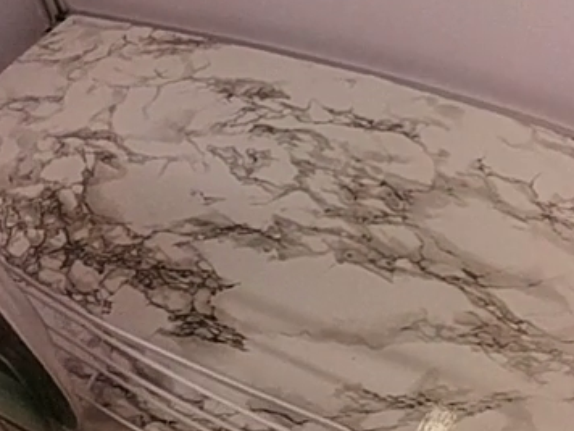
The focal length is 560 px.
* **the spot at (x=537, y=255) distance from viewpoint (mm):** 408
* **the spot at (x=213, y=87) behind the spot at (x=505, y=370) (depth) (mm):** 243
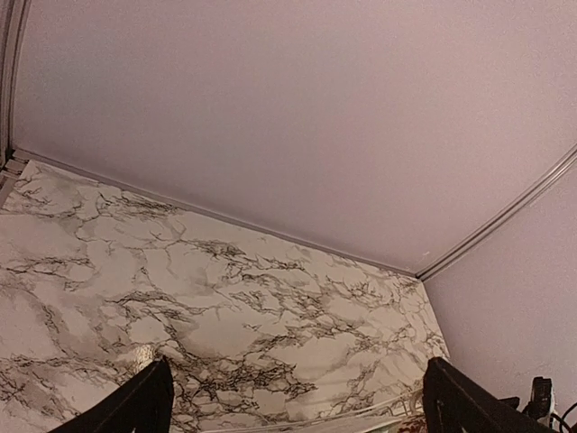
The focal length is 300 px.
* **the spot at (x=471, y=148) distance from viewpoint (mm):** 580
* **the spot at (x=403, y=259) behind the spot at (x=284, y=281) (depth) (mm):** 305
